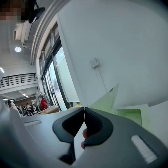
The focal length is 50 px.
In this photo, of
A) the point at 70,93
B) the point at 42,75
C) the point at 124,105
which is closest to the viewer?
the point at 124,105

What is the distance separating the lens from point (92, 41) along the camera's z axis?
43.7 centimetres

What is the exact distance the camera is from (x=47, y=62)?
1864mm

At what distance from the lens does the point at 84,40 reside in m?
0.480

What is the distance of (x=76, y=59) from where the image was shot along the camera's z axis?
604mm

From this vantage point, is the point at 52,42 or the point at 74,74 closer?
the point at 74,74

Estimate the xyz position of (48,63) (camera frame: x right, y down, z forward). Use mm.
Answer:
(-1669, -929, 1925)

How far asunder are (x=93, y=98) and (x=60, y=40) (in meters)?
1.159

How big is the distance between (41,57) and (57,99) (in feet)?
12.245

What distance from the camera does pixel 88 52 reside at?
49.0 cm

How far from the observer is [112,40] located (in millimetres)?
331

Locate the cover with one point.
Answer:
[107,97]

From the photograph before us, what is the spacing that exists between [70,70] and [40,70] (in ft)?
13.611

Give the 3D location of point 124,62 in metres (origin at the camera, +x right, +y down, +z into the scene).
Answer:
(0.334, -0.178, 0.327)

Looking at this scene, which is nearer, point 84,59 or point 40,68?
point 84,59

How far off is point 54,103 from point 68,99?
1.407 m

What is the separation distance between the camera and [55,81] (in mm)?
1711

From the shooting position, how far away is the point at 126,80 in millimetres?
342
